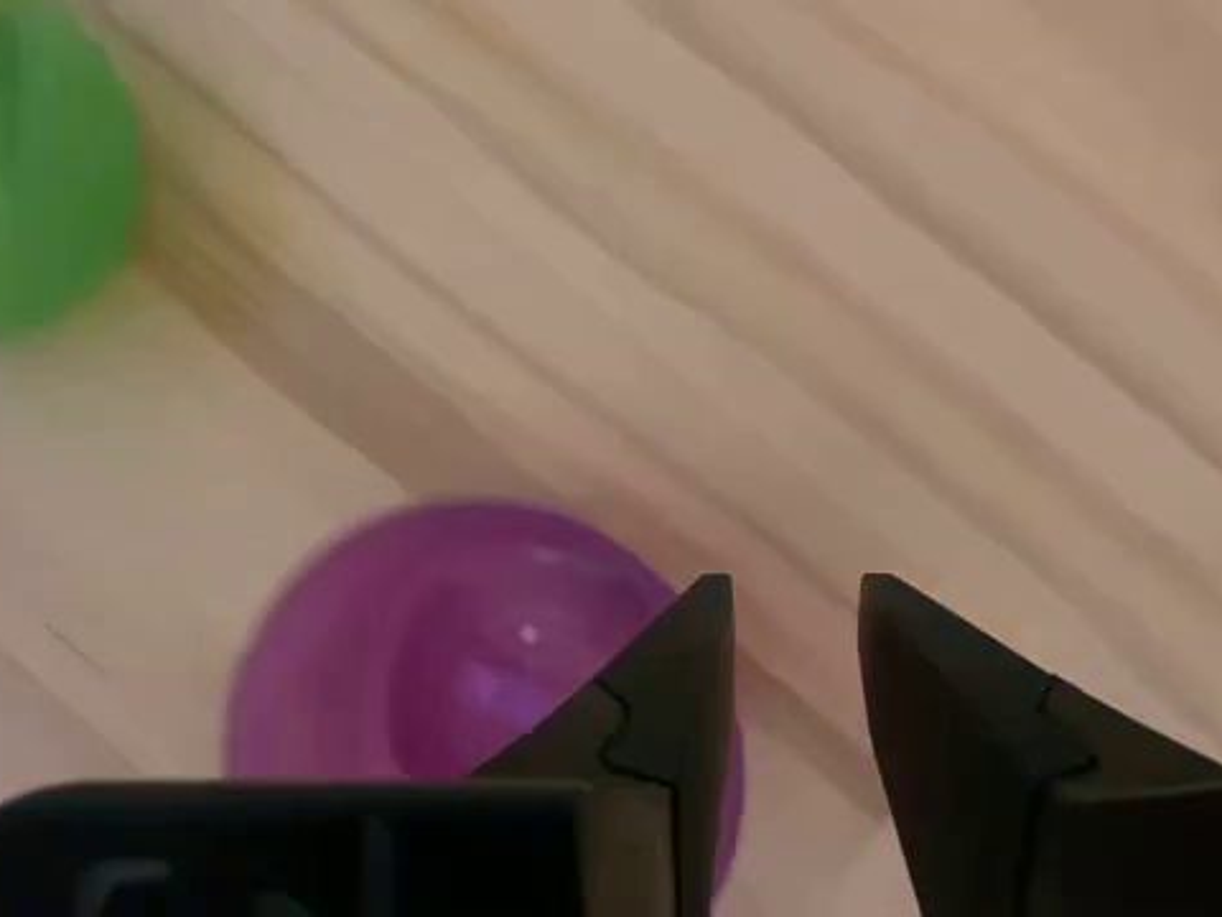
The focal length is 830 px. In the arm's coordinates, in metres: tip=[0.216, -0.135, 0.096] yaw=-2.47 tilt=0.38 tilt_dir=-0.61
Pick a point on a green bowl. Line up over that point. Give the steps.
Green bowl: at (31, 136)
Going straight down, the gripper lands at: (817, 534)
Gap right in the picture ≈ -0.230 m
Gap up in the picture ≈ 0.116 m
Picture right, in the arm's axes = (cos(yaw), sin(yaw)) = (cos(-2.47), sin(-2.47)) = (-0.783, -0.622)
Picture up, in the arm's axes = (-sin(yaw), cos(yaw)) = (0.622, -0.783)
Move = gap right × picture right + gap up × picture up = -0.230 × (-0.783, -0.622) + 0.116 × (0.622, -0.783) = (0.252, 0.052) m
New position = tip + move = (0.216, -0.135) + (0.252, 0.052) = (0.468, -0.083) m
Length of the move = √(0.252² + 0.052²) = 0.257 m
Lined up to begin with (within 0.02 m)? 0.257 ≥ 0.02, so no
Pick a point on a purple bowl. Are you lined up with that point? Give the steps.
Purple bowl: at (462, 612)
Going straight down, the gripper lands at: (817, 534)
Gap right in the picture ≈ -0.098 m
Gap up in the picture ≈ -0.023 m
Picture right, in the arm's axes = (cos(yaw), sin(yaw)) = (cos(-2.47), sin(-2.47)) = (-0.783, -0.622)
Picture up, in the arm's axes = (-sin(yaw), cos(yaw)) = (0.622, -0.783)
Move = gap right × picture right + gap up × picture up = -0.098 × (-0.783, -0.622) + (-0.023) × (0.622, -0.783) = (0.062, 0.079) m
New position = tip + move = (0.216, -0.135) + (0.062, 0.079) = (0.278, -0.056) m
Length of the move = √(0.062² + 0.079²) = 0.100 m
Lined up (within 0.02 m)? 0.100 ≥ 0.02, so no
